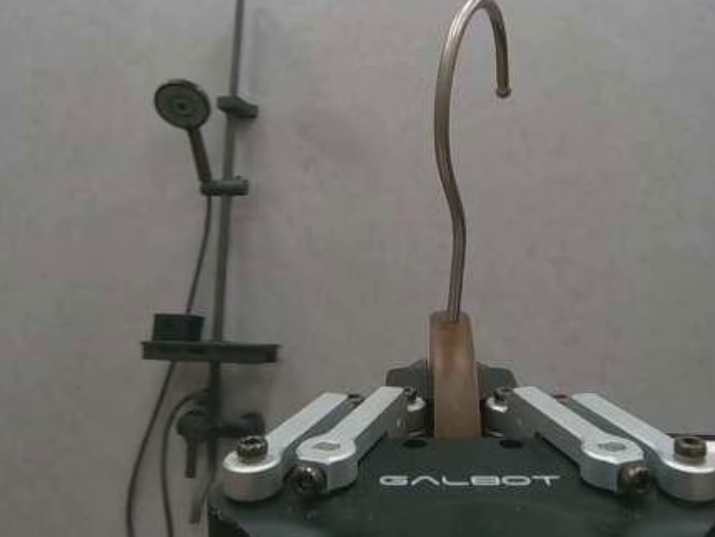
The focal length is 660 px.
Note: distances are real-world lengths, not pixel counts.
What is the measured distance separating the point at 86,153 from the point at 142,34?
326 mm

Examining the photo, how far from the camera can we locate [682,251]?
1257 millimetres

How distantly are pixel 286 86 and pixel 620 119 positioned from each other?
0.754 meters

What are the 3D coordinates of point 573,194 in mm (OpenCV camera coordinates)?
(451, -154, 1324)

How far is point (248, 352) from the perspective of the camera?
1.382 metres

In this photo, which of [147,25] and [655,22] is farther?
[147,25]

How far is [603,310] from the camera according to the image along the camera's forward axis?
1.291 meters

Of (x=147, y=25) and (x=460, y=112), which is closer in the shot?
(x=460, y=112)

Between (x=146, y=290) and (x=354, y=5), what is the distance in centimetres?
82.1

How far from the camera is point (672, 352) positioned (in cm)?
125.0

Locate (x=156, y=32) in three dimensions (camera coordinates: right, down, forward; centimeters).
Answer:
(-49.6, -58.5, 162.7)

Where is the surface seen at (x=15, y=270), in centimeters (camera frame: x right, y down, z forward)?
(-83.4, 0.1, 167.7)

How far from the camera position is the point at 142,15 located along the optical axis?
5.388ft

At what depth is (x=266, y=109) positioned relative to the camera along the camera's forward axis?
153.1 cm

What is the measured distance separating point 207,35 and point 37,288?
73.8 cm

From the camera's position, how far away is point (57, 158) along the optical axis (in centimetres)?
167.4

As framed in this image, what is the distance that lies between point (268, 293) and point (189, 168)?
14.22 inches

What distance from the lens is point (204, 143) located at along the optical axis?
1.453 meters

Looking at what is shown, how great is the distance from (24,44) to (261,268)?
89.9 cm

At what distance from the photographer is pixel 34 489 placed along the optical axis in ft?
5.278
